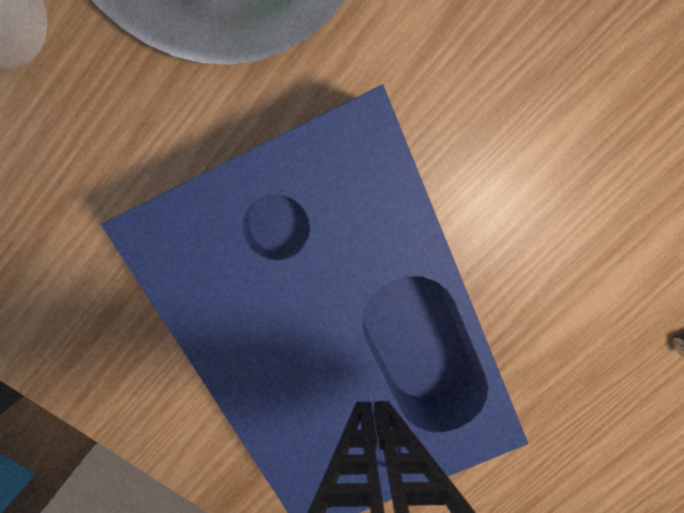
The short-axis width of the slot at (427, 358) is 0.046 m.
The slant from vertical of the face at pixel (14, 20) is 10 deg.
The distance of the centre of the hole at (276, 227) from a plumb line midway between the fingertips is 0.079 m.
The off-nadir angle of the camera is 15 deg.
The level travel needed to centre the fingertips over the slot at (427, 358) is 0.030 m.
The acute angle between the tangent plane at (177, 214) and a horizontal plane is 0 deg.
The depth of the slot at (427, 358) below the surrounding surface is 0.030 m.
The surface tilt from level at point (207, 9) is 27 deg.
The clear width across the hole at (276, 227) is 0.029 m.
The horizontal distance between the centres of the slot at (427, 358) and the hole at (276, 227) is 0.095 m.
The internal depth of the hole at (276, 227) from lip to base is 0.013 m.
